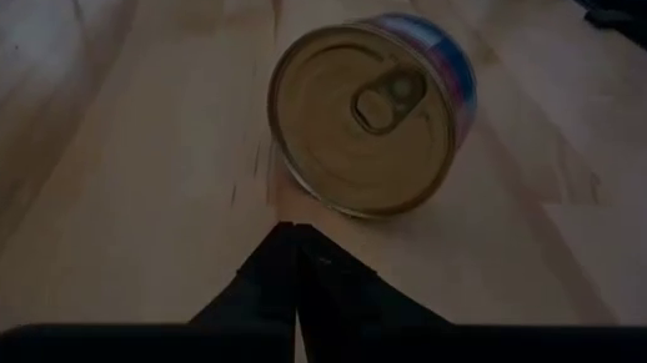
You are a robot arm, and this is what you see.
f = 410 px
Input: Compared with the pull-tab, is the tin at (374, 100) the object that calls for a narrower grip from the robot hand?
Output: no
Input: Suppose the right arm holds the tin at (374, 100) and the left arm holds the pull-tab, each across its width. Which arm has its fingers farther apart, left arm or right arm?
Output: right arm
